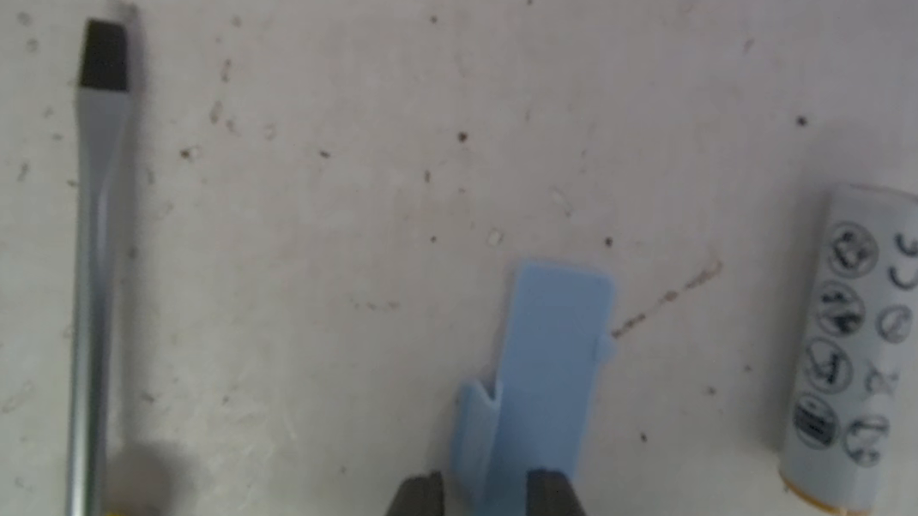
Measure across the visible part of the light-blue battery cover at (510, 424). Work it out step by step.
Real span: about 2.2 cm
Edges: (457, 408), (581, 445)
Span in pixels = sqrt((581 - 457)^2 + (445 - 408)^2) = 129 px
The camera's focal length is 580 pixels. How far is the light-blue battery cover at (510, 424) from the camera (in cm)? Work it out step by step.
Depth = focal length * real span / span in pixels = 580 * 2.2 / 129 = 9.9 cm
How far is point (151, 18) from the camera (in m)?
0.085
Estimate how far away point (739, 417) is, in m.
0.102
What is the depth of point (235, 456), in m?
0.097
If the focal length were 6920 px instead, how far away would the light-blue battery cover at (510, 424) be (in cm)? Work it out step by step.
Depth = focal length * real span / span in pixels = 6920 * 2.2 / 129 = 118.0 cm
